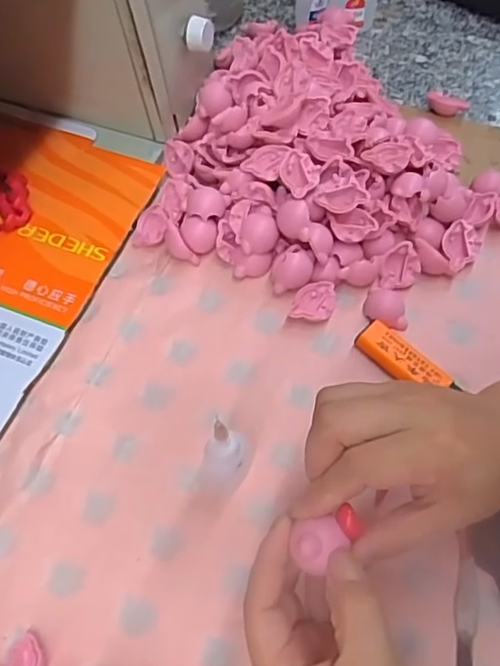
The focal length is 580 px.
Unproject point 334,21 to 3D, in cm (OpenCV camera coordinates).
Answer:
(8.1, -29.1, 53.3)

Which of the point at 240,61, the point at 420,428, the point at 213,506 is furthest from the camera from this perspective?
the point at 240,61

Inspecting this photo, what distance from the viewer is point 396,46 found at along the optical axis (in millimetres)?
552

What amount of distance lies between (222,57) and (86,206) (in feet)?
0.633

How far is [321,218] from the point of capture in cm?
41.3

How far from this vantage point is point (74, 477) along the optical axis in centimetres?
36.6

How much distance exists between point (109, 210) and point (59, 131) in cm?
10.3

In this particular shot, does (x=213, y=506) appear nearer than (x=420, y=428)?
No

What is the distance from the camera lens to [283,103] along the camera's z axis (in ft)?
1.376

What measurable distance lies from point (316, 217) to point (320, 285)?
49mm

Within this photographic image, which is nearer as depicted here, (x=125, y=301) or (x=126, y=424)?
(x=126, y=424)

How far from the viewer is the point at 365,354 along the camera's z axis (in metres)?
0.390

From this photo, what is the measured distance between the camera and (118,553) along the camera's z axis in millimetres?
347

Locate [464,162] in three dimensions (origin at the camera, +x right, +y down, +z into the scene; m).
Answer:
(0.180, -0.143, 0.471)

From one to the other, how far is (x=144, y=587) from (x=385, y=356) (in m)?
0.205

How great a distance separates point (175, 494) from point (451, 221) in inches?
10.87

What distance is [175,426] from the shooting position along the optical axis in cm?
38.1

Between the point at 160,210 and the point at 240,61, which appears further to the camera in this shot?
the point at 240,61

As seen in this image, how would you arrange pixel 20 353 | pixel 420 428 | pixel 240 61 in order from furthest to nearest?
pixel 240 61
pixel 20 353
pixel 420 428

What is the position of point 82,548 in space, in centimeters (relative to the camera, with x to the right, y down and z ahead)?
(-9.8, 12.7, 34.9)

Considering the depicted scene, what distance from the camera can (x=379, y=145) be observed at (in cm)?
42.9

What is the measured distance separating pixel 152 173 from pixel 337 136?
149 mm

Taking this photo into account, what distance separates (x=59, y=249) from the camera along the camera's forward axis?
437 mm
